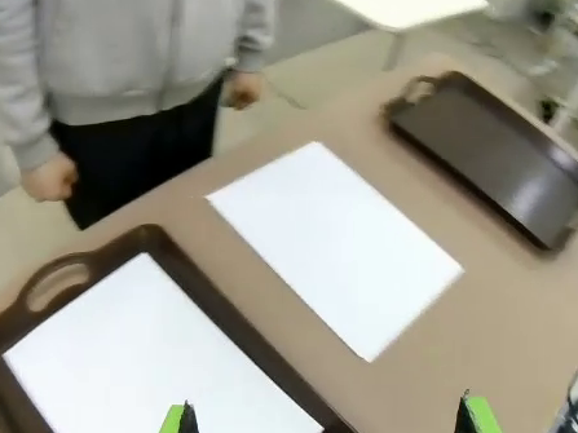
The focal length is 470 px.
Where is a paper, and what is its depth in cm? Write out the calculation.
Pixel: (363, 268)
Opposite edges: (265, 166), (416, 317)
Apparent span = sqrt((416 - 265)^2 + (317 - 166)^2) = 214 px
Actual span: about 30.2 cm
Depth = focal length * actual span / apparent span = 470 * 30.2 / 214 = 66.3 cm
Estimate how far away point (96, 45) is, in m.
0.522
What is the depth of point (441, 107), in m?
0.840
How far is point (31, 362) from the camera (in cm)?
44.2
